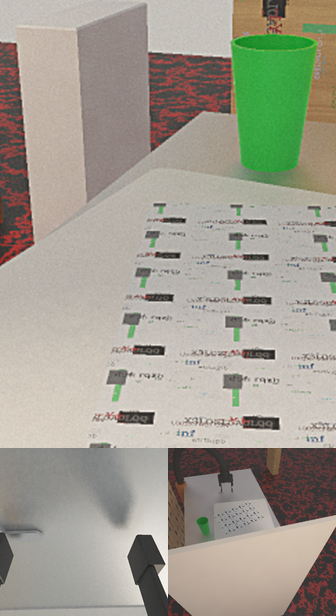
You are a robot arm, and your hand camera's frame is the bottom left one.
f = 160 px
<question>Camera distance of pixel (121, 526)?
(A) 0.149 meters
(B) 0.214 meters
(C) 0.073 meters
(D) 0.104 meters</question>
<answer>D</answer>
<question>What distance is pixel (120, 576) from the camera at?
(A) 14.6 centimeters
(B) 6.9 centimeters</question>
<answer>A</answer>
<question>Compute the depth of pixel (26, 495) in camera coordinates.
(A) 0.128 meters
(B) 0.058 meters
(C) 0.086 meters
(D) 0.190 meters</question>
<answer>C</answer>
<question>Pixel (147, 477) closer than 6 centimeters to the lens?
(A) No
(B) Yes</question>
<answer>A</answer>
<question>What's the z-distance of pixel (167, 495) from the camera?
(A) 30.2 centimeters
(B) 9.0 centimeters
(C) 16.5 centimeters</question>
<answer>B</answer>
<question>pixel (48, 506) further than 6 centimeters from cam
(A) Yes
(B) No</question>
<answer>A</answer>
